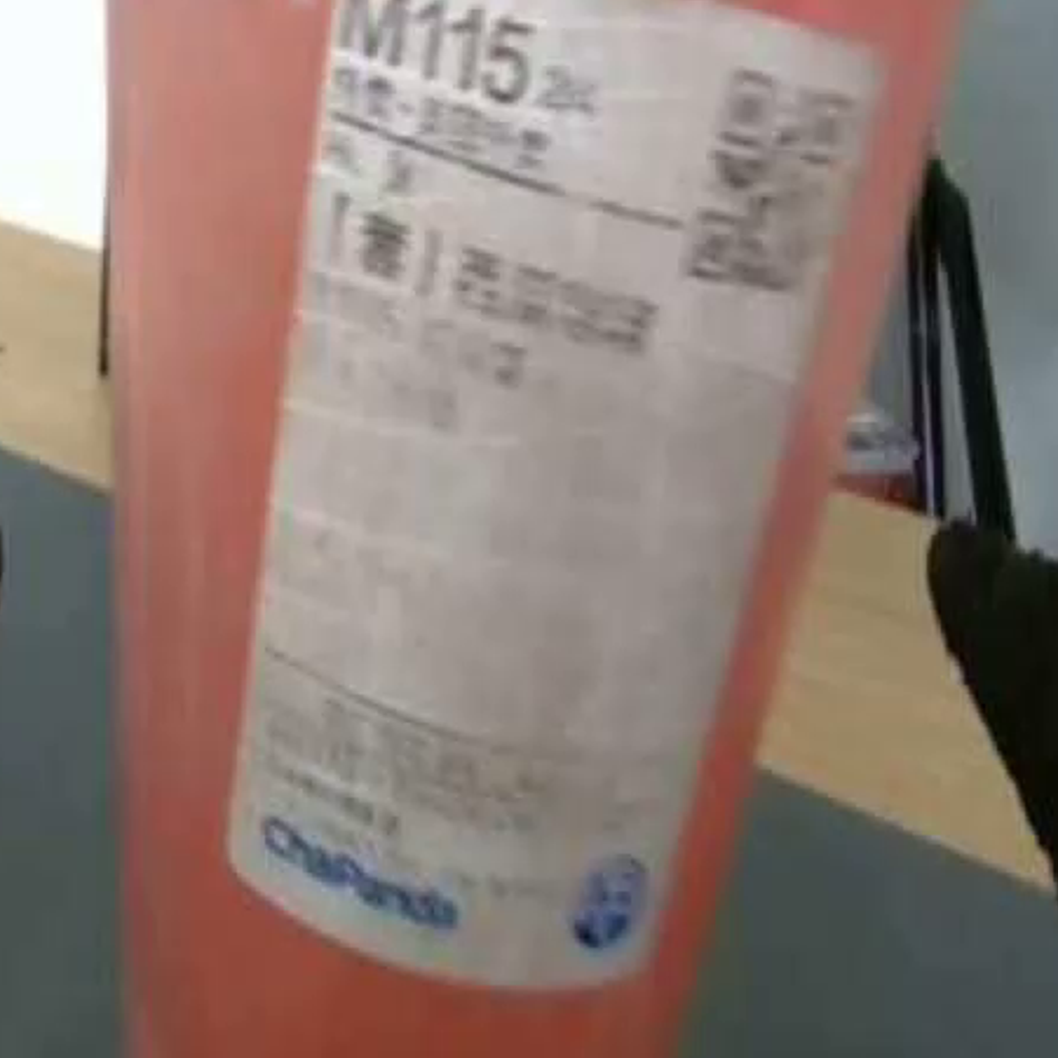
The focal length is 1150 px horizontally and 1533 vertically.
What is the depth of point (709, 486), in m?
0.081
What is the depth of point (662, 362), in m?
0.077
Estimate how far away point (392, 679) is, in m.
0.083
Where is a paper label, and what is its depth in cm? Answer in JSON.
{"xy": [585, 170], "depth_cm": 7.2}
